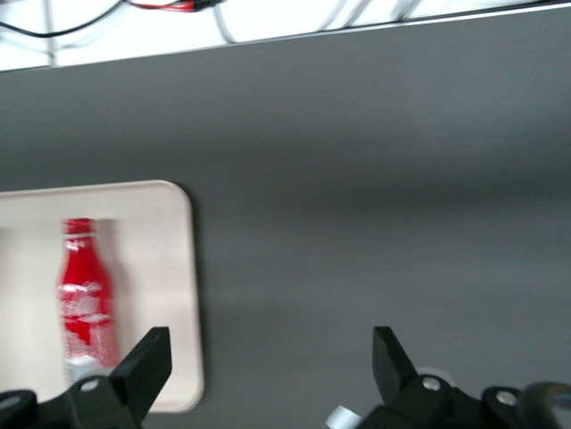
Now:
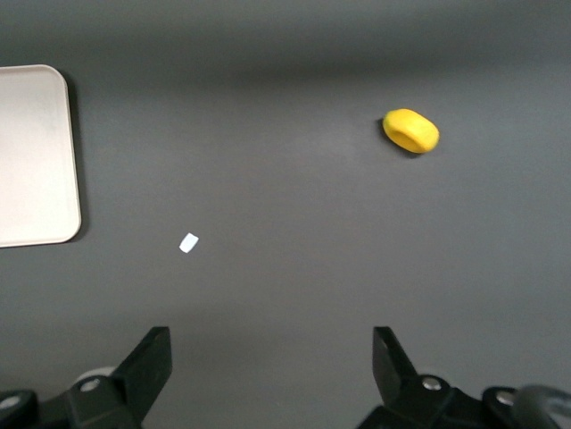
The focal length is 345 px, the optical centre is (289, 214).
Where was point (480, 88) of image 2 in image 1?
out of view
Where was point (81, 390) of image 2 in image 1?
on the gripper
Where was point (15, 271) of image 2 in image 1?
out of view
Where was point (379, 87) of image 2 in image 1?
out of view
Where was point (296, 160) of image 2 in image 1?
[505, 317]
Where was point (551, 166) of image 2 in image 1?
out of view
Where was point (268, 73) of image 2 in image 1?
[466, 192]
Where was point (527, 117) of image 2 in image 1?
out of view
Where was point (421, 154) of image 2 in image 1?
out of view
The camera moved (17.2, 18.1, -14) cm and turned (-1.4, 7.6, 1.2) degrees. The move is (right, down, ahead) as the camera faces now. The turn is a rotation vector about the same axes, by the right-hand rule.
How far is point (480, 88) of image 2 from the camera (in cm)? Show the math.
Match in image 1: out of view, so can't triangulate
Depth ~ 54.0 cm
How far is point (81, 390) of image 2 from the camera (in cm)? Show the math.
Match in image 1: it moves with the camera, so can't triangulate
Depth ~ 9.5 cm
